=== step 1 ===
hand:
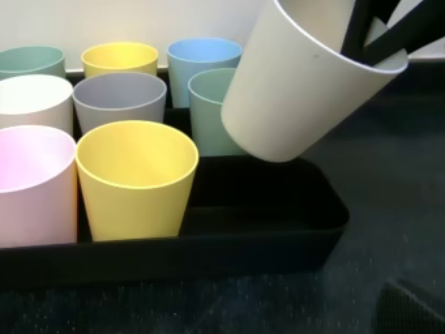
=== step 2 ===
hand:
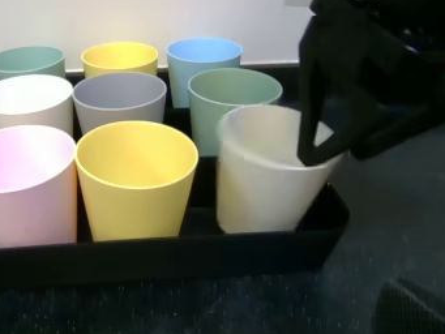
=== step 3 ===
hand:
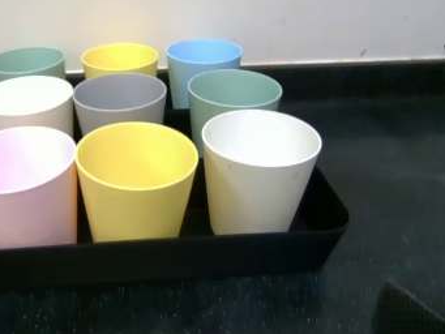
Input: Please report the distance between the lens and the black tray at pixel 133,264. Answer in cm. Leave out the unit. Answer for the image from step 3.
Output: 27.6
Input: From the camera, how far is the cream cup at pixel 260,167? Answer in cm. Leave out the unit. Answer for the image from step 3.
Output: 27.4
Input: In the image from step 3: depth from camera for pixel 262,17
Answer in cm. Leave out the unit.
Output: 49.3
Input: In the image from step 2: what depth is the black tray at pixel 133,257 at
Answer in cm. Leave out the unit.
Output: 27.3
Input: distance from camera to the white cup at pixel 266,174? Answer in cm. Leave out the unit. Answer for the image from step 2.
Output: 27.8
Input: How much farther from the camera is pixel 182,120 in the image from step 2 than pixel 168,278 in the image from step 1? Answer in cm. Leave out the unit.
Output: 12.8
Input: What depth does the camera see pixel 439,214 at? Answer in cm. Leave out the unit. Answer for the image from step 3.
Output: 39.4
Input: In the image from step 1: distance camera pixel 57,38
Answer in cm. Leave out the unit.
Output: 46.3
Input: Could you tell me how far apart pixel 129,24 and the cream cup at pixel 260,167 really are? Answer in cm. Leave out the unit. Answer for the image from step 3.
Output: 28.1
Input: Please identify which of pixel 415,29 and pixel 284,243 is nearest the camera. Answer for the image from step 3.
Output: pixel 284,243
